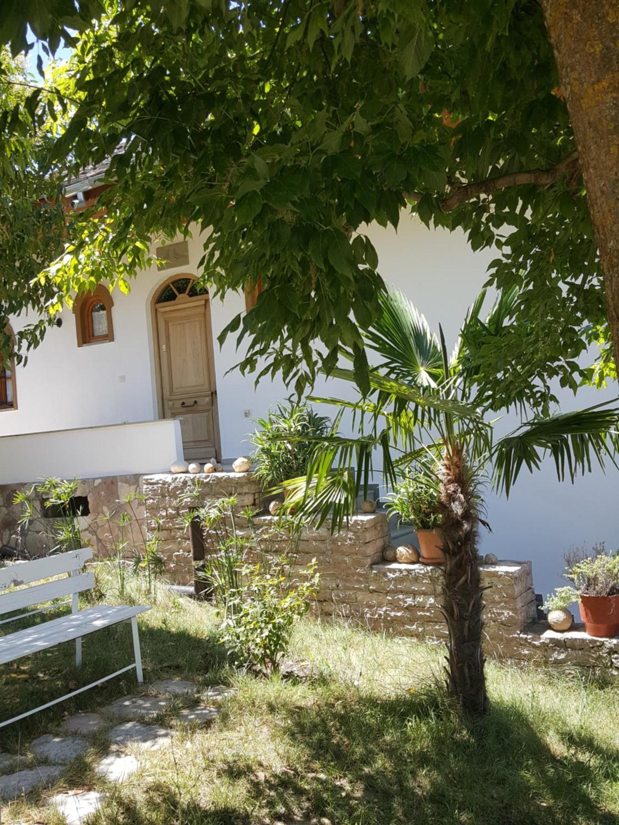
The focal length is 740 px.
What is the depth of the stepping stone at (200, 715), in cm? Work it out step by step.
Edge pixels: (177, 716), (218, 713)
Actual size ≈ 24.9 cm
Apparent size = sqrt((218 - 177)^2 + (716 - 713)^2) = 41 px
Distance = focal length * actual size / apparent size = 740 * 24.9 / 41 = 449.4 cm
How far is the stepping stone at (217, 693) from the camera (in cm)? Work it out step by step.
Edge pixels: (202, 695), (235, 690)
Actual size ≈ 22.0 cm
Apparent size = sqrt((235 - 202)^2 + (695 - 690)^2) = 33 px
Distance = focal length * actual size / apparent size = 740 * 22.0 / 33 = 493.3 cm
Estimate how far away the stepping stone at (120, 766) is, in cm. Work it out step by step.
Edge pixels: (95, 767), (139, 767)
Actual size ≈ 22.6 cm
Apparent size = 139 - 95 = 44 px
Distance = focal length * actual size / apparent size = 740 * 22.6 / 44 = 380.1 cm
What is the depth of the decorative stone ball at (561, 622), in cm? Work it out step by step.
Edge pixels: (547, 620), (573, 620)
Actual size ≈ 20.5 cm
Apparent size = 573 - 547 = 26 px
Distance = focal length * actual size / apparent size = 740 * 20.5 / 26 = 583.5 cm
